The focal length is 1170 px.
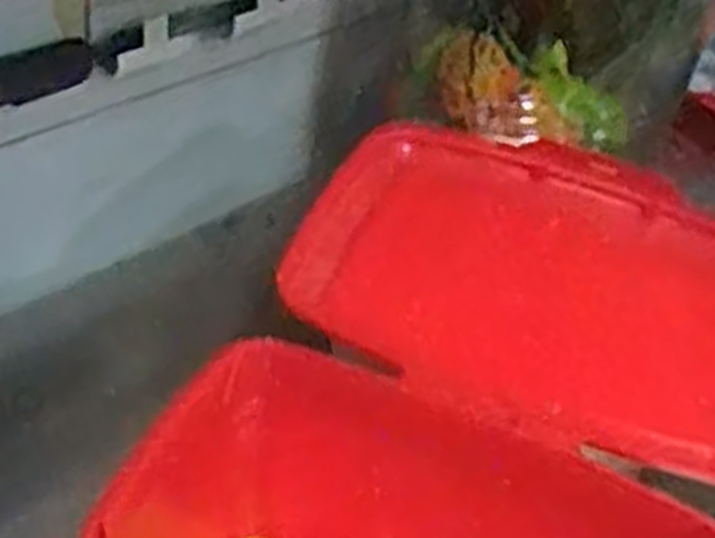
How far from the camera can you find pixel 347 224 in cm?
40.9

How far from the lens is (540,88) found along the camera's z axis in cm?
47.5

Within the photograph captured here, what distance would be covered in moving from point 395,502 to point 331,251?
8.6 centimetres

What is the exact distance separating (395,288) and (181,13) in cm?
15.0

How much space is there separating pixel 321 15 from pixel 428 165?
14.1 cm

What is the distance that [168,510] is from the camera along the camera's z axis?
382 mm

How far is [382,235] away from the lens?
41.1 centimetres

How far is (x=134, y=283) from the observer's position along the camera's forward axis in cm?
53.0

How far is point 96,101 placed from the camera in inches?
18.59

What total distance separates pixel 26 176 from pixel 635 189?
24.1cm

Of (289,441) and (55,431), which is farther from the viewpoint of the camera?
(55,431)

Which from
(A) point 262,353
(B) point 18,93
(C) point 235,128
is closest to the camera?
(A) point 262,353

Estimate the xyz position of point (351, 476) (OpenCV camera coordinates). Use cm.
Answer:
(-0.2, 6.8, 38.8)

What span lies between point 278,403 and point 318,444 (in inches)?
0.83

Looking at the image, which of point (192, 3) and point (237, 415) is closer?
point (237, 415)

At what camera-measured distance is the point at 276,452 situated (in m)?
0.381

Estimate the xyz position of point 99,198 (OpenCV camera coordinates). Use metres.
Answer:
(-0.116, -0.032, 0.521)

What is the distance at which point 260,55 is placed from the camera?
52.3 cm

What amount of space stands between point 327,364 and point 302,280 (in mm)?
34

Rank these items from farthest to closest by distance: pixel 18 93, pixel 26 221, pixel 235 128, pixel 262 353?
pixel 235 128, pixel 26 221, pixel 18 93, pixel 262 353

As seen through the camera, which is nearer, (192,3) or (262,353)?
(262,353)

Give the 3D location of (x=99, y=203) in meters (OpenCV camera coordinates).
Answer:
(-0.117, -0.030, 0.523)

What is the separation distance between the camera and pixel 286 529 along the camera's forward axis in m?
0.392
